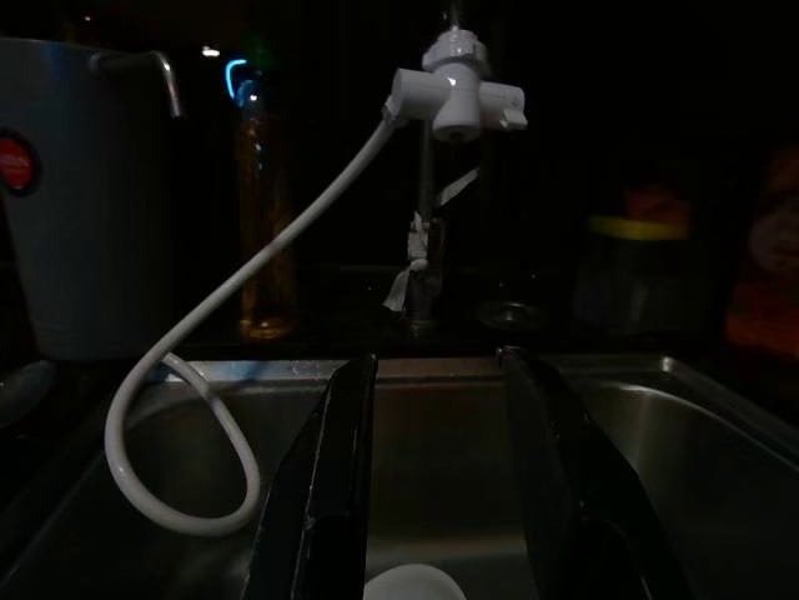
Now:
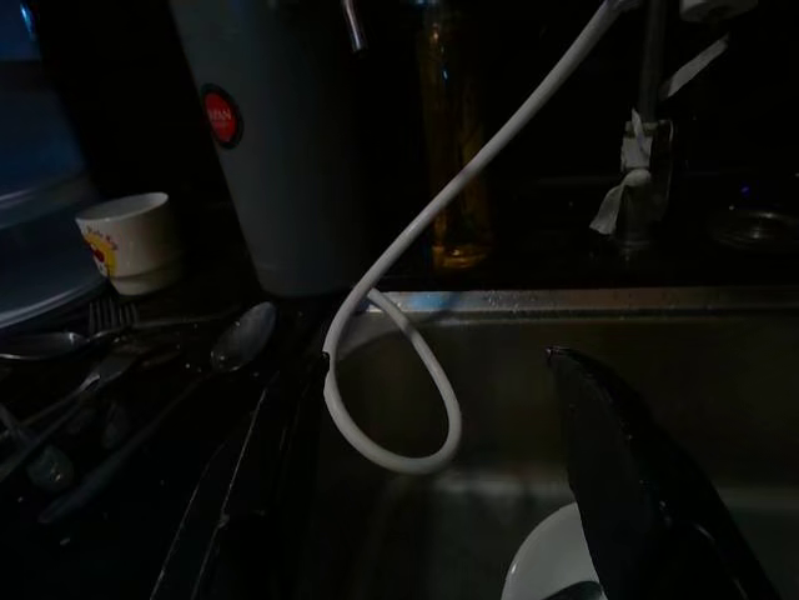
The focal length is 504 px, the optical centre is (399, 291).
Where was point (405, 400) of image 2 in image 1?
[200, 474]
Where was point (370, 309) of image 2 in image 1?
[170, 378]
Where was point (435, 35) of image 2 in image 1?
[251, 131]
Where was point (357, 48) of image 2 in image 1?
[176, 115]
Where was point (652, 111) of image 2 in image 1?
[429, 214]
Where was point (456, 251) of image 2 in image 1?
[263, 323]
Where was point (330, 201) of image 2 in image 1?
[134, 263]
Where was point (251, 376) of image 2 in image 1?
[13, 439]
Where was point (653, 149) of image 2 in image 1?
[429, 242]
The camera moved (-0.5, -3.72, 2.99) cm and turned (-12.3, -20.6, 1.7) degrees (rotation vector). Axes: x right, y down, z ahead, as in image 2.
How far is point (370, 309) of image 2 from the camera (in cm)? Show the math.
Match in image 1: (170, 378)
Lens distortion: small
Corrected for the turn = (170, 378) rotated by (12.3, 20.6, -1.7) degrees = (368, 269)
Shift in y = 269 - 309 = -40 px
Pixels from centre = 269 - 291 = -22 px
Depth = (focal length * move down - pixels from centre * move ahead) / shift = (504 * (-3.72) - (-22) * 2.99) / (-40) = (-1874.88 - (-65.78)) / (-40) = -1809.1 / (-40) = 45.2 cm
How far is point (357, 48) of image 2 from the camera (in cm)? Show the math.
Match in image 1: (176, 115)
Lens distortion: small
Corrected for the turn = (176, 115) rotated by (12.3, 20.6, -1.7) degrees = (353, 9)
Shift in y = 9 - 48 = -39 px
Pixels from centre = 9 - 291 = -282 px
Depth = (focal length * move down - pixels from centre * move ahead) / shift = (504 * (-3.72) - (-282) * 2.99) / (-39) = (-1874.88 - (-843.18)) / (-39) = -1031.7 / (-39) = 26.5 cm
